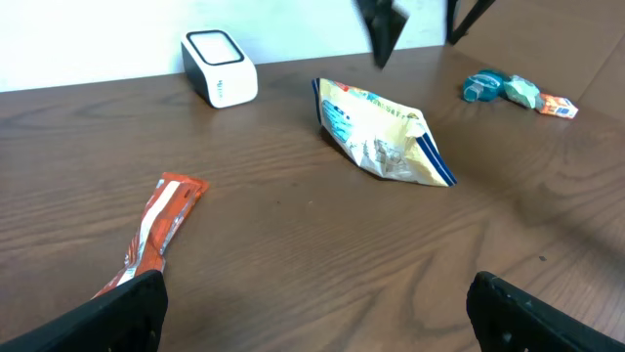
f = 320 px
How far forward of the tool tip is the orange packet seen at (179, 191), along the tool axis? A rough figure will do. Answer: 24 centimetres
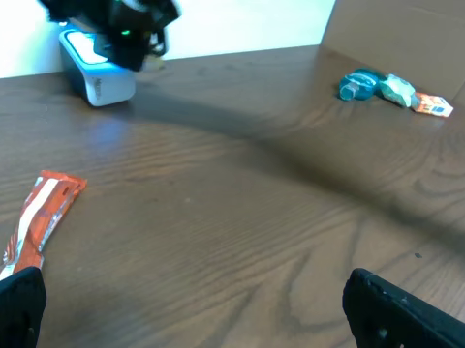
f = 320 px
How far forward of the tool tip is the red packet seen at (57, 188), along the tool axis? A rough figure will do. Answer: 24 centimetres
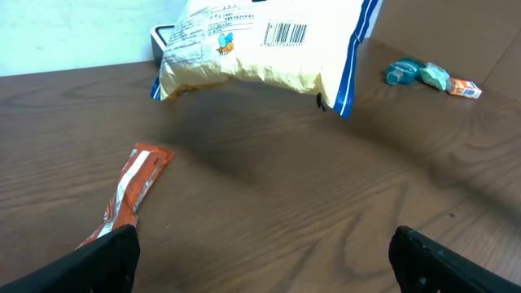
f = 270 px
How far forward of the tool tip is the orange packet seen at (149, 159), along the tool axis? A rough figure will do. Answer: 24 centimetres
